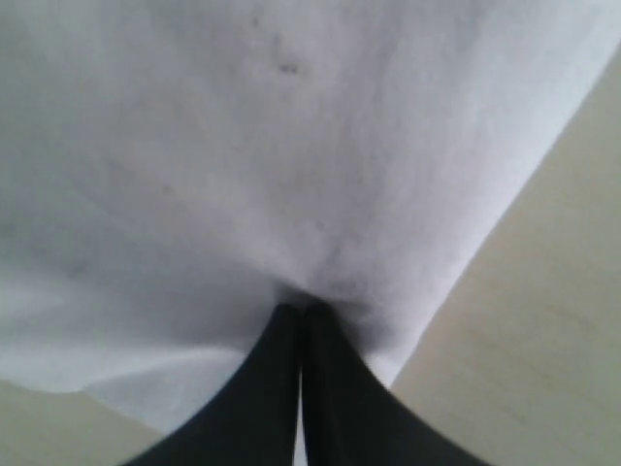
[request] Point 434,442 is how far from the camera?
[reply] 2.5 in
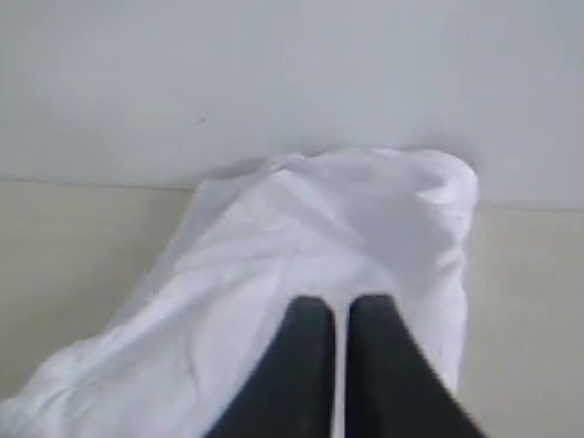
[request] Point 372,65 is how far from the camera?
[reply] 24.8 in
